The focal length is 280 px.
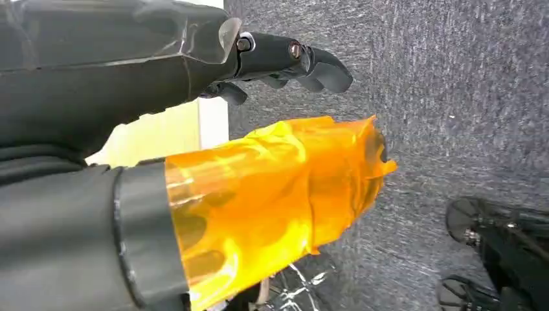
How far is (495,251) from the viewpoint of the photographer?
0.37 metres

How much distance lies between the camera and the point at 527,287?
0.964ft

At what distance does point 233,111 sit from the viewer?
900 millimetres

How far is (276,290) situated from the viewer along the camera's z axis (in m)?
0.85

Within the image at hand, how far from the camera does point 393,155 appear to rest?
574 mm
